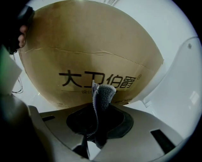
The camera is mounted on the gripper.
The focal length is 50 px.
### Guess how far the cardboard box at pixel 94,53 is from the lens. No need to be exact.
It's about 0.12 meters away.

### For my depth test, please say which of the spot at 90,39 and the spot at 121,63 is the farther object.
Looks like the spot at 121,63.

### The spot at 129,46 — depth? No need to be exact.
Looks like 0.12 meters.

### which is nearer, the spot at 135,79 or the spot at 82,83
The nearer one is the spot at 82,83.

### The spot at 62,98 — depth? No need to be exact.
The depth is 0.20 meters.

